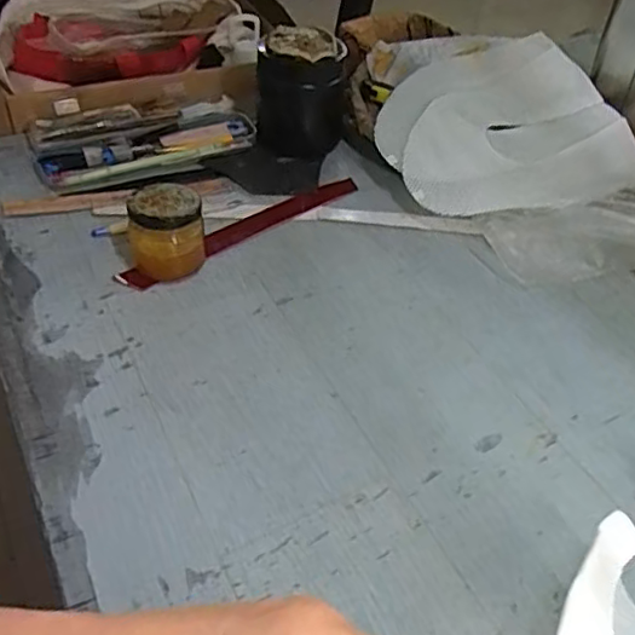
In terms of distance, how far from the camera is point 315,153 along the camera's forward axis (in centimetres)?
74.8

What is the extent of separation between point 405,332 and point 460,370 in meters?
0.056

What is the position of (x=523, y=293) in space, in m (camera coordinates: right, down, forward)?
(0.186, -0.022, 0.621)

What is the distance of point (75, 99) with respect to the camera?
74.5 cm

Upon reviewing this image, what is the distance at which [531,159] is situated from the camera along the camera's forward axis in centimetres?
68.7

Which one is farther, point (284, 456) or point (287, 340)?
point (287, 340)

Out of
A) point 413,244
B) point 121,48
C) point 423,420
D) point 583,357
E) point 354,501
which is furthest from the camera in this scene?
point 121,48

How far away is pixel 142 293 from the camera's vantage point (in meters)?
0.591

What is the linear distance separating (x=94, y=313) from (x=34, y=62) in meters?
0.391

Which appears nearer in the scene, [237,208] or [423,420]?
[423,420]

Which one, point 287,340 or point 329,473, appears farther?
point 287,340

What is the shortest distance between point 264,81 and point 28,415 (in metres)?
0.389

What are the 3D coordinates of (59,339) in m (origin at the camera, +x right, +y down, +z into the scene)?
(-0.198, 0.016, 0.554)

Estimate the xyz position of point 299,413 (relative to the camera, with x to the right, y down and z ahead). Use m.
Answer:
(-0.013, 0.069, 0.517)

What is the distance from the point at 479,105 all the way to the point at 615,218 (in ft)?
0.667

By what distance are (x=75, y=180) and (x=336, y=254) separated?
0.265 meters

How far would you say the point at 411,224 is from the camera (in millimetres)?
683

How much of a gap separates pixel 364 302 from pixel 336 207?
14.1cm

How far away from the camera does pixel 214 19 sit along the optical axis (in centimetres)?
85.4

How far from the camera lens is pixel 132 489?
0.468 meters

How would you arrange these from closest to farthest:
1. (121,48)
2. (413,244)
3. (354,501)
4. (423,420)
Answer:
(354,501) < (423,420) < (413,244) < (121,48)

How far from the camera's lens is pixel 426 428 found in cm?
51.3

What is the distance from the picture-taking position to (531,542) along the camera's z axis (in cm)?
45.5
